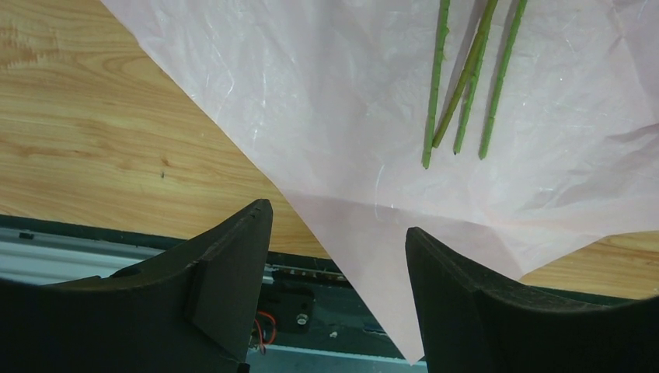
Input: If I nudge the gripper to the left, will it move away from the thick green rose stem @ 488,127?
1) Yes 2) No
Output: 1)
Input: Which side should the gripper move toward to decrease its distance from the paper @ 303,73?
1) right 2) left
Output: 2)
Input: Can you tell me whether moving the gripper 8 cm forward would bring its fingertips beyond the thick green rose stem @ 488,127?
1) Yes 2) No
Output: 2)
